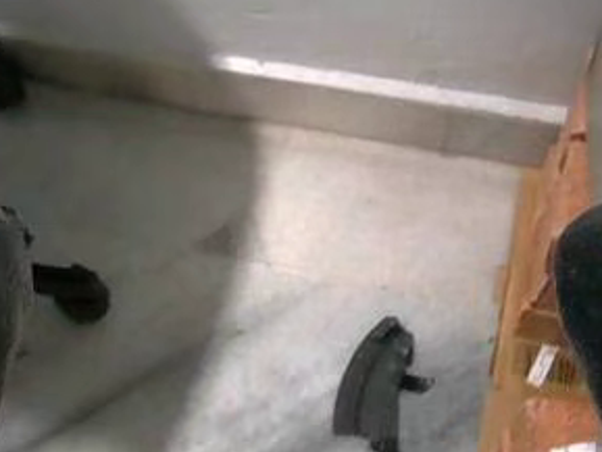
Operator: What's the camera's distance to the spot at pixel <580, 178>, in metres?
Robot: Its depth is about 0.676 m.
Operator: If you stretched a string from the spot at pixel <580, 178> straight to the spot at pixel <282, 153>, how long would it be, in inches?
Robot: My estimate is 14.1 in.
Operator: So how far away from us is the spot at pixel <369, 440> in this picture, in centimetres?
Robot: I'd estimate 78.8 cm.
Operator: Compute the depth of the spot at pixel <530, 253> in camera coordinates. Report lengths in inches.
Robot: 31.4 in from the camera.
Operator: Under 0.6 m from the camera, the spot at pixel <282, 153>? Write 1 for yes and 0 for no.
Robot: 0
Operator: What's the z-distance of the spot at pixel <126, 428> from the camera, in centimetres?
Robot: 80.6 cm.
